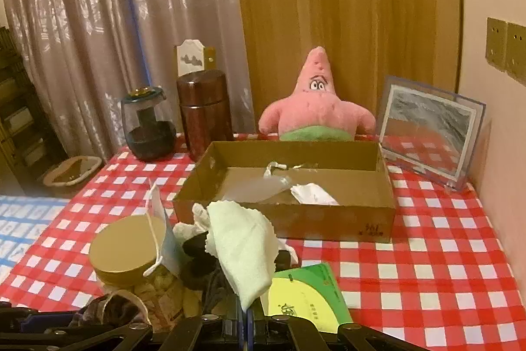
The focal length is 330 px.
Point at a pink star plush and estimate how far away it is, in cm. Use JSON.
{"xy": [319, 98], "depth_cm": 59.4}
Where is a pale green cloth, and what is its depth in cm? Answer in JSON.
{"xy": [243, 254], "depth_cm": 14.5}
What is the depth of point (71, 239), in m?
0.559
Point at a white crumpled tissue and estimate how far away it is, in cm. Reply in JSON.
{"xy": [313, 193], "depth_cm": 52.9}
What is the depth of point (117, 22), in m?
1.399
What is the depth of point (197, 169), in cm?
57.8
